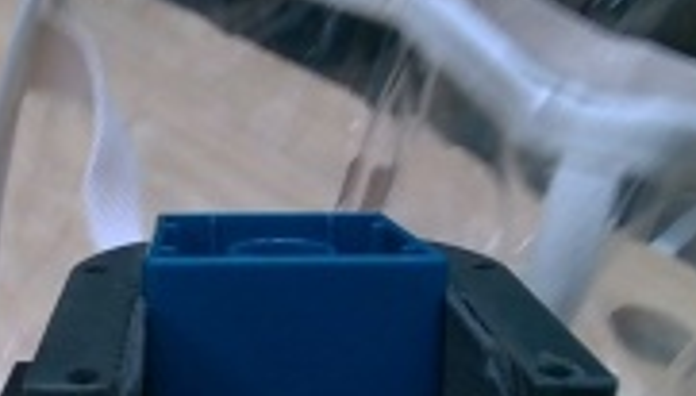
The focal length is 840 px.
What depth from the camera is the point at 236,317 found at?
0.085 meters

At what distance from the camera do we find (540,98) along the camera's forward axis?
5.82 inches

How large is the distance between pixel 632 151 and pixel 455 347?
0.063 m

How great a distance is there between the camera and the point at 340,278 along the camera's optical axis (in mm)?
87

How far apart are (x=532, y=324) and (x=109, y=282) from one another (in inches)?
1.74

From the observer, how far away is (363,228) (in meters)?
0.115

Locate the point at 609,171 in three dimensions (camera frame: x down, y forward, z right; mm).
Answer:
(-4, 137, 39)

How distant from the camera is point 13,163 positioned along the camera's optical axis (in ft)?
0.844

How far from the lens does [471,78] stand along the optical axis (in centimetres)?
17.0

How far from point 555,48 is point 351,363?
27.3cm

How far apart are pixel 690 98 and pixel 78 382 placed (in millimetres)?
309

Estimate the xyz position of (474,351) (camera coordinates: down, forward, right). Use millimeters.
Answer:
(15, 82, 12)

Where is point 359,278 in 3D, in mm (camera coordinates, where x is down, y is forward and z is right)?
(8, 88, 1)

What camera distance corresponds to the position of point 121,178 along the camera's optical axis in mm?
213

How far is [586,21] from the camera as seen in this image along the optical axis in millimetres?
328

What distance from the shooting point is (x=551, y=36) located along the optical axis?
33.6cm
